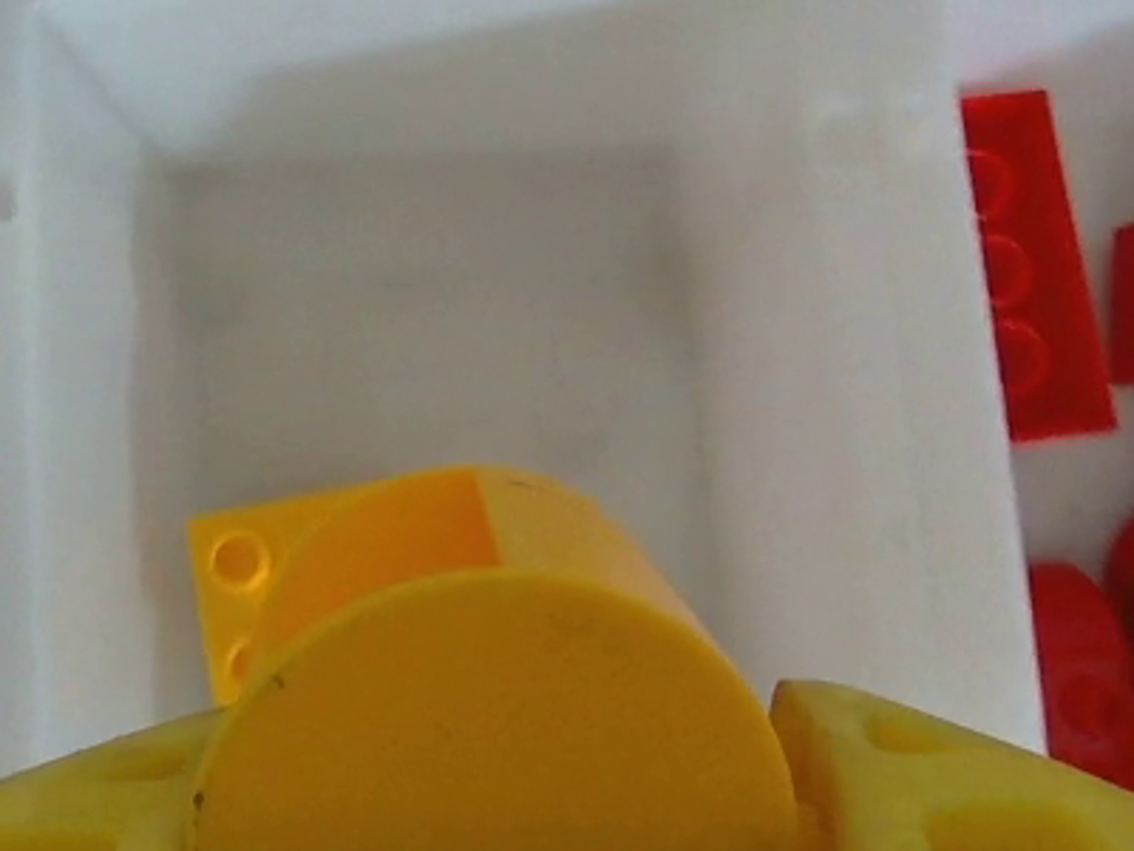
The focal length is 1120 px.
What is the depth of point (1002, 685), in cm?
13.6
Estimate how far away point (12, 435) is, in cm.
13.8
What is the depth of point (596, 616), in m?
0.067
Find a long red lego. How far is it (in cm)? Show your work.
Position in the image: (1050, 344)
Edges: (1007, 94), (1063, 432)
Span in pixels = √((1063 - 1007)² + (432 - 94)²) = 343 px
Actual span ≈ 6.2 cm
Distance from the camera = focal length · actual span / span in pixels = 1120 · 6.2 / 343 = 20.2 cm
